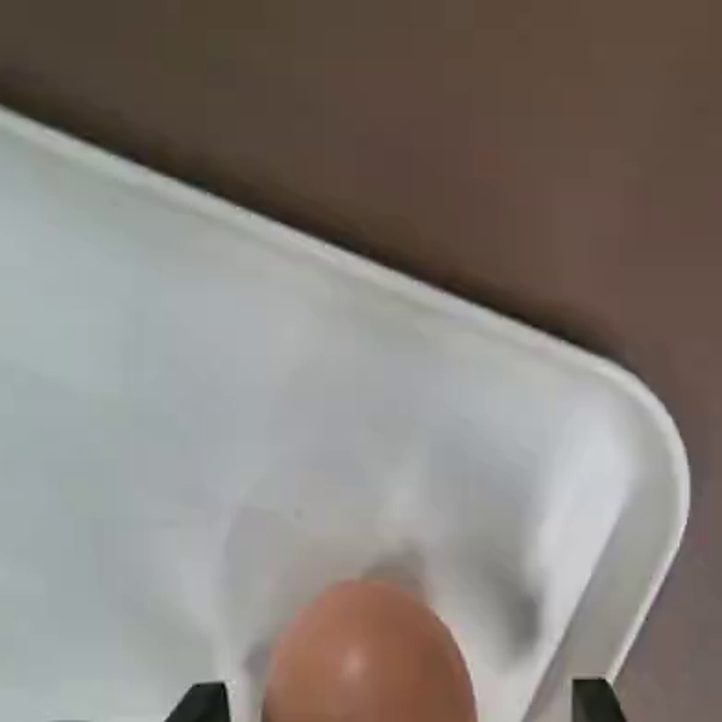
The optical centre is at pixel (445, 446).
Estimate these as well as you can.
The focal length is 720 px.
Query: Assuming camera axes x right, y down, z forward, what's the position vector of the egg with respect to the gripper fingertips, in centimeters?
Result: (-0.6, -0.8, -2.5)
